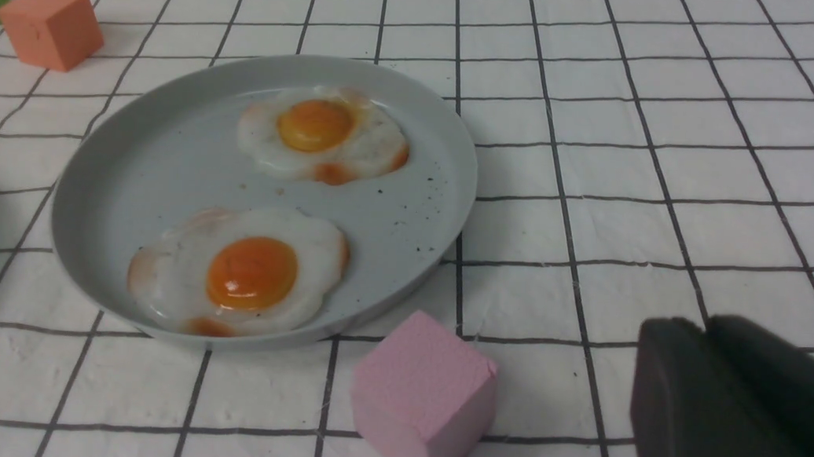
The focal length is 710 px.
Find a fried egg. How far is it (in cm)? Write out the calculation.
Position in the image: (236, 273)
Endpoints: (127, 272), (343, 272)
Apparent span = 343 − 127 = 216 px
True span ≈ 9.0 cm
Depth = focal length × true span / apparent span = 710 × 9.0 / 216 = 29.6 cm
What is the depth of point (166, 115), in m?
0.37
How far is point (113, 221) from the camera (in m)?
0.32
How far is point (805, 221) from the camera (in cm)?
31.5
